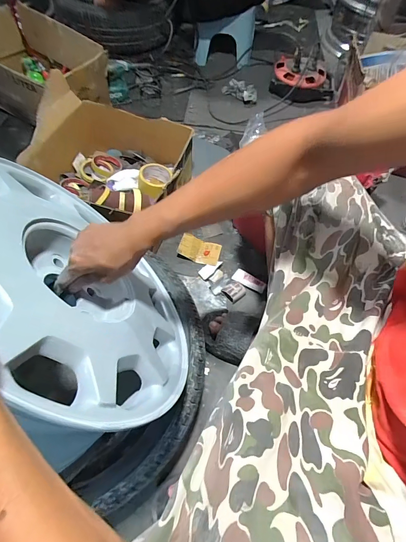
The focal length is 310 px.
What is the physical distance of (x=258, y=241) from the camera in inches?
33.02

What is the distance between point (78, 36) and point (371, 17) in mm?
1223

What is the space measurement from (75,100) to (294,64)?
850 millimetres

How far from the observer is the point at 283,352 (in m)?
0.368

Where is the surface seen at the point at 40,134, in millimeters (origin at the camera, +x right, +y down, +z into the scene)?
(-404, -338, 772)

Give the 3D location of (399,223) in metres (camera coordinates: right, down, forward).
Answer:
(0.596, -0.146, 0.945)

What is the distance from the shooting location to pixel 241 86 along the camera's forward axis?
48.59 inches

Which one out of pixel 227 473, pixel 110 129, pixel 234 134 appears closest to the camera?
pixel 227 473

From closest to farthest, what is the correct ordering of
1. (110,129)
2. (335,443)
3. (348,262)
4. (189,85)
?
(335,443) < (348,262) < (110,129) < (189,85)

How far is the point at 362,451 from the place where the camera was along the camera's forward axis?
0.301 meters

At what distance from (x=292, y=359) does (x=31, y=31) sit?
1.323 metres

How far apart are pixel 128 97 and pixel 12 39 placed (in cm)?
44.0

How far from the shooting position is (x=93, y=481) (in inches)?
17.88

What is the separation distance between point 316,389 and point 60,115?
0.910 meters

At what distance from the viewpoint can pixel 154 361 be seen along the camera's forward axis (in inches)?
16.98

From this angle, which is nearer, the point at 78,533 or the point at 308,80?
the point at 78,533

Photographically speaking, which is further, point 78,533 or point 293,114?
point 293,114

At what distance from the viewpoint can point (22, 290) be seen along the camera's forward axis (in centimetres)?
33.0

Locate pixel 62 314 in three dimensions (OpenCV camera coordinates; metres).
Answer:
(-0.159, 0.049, 0.351)

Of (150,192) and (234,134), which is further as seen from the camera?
(234,134)

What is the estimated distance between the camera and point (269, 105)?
4.068 ft

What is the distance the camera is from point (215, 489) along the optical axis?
246 mm

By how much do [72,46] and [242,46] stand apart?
2.315 ft
